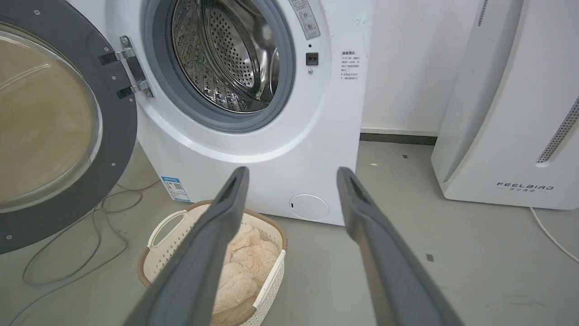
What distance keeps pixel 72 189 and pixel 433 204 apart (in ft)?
3.153

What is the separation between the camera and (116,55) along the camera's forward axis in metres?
0.472

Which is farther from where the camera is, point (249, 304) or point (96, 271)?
point (96, 271)

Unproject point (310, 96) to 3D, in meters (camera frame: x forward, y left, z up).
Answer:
(0.452, -0.044, 0.129)

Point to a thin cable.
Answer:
(91, 240)

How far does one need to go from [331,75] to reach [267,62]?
48.5cm

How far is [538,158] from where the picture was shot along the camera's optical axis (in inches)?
21.32

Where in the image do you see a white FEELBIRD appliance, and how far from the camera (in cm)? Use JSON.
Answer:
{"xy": [511, 127], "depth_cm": 51.3}

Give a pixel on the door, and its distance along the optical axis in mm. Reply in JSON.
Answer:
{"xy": [118, 113], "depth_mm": 495}

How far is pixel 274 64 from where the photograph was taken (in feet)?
2.585

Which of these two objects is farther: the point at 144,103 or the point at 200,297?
the point at 144,103

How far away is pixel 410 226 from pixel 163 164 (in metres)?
0.778

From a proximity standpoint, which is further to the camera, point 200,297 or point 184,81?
point 184,81

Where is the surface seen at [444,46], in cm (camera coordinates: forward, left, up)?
(73.8, -52.9, 38.5)

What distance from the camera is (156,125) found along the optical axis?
59.2cm

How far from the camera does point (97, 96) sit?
1.485ft

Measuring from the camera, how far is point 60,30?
380mm

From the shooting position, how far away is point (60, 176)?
439 millimetres

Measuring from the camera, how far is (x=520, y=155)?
21.69 inches

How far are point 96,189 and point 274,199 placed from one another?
42.4 centimetres
